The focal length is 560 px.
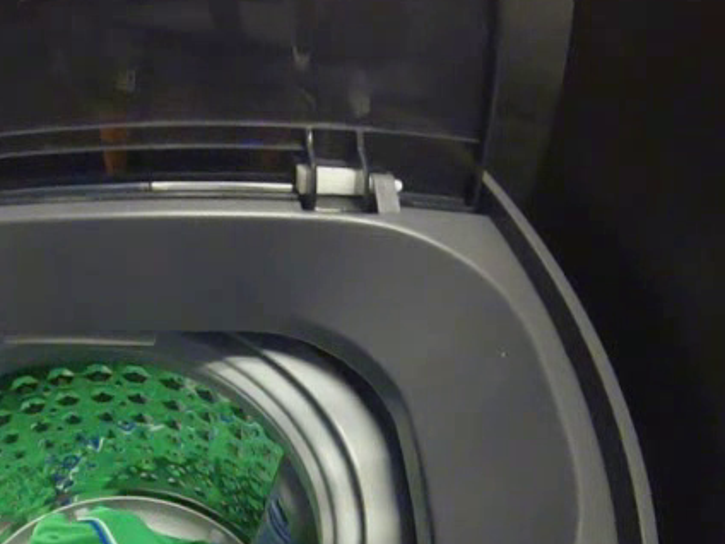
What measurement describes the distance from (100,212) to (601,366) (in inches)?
7.20

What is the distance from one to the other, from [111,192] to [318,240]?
0.270 feet

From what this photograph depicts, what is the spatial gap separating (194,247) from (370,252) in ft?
0.219

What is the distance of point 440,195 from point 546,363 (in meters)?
0.109

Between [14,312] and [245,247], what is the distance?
0.104 meters

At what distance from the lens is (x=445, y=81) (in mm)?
228

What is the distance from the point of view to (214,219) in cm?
19.7

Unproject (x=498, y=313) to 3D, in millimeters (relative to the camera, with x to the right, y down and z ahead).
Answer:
(50, 15, 202)

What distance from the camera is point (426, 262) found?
216 millimetres

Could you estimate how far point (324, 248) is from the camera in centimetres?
21.4

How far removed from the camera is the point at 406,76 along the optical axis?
22.4 centimetres

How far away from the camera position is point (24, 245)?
0.183 meters

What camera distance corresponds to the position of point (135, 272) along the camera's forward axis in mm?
204

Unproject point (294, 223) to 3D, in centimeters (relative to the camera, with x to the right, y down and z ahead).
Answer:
(-2.4, -2.0, 20.4)

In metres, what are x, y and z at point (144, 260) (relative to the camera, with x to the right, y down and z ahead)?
(-0.082, -0.006, 0.201)

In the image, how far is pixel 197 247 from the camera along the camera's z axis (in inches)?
7.95

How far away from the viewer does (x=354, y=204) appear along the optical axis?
220mm
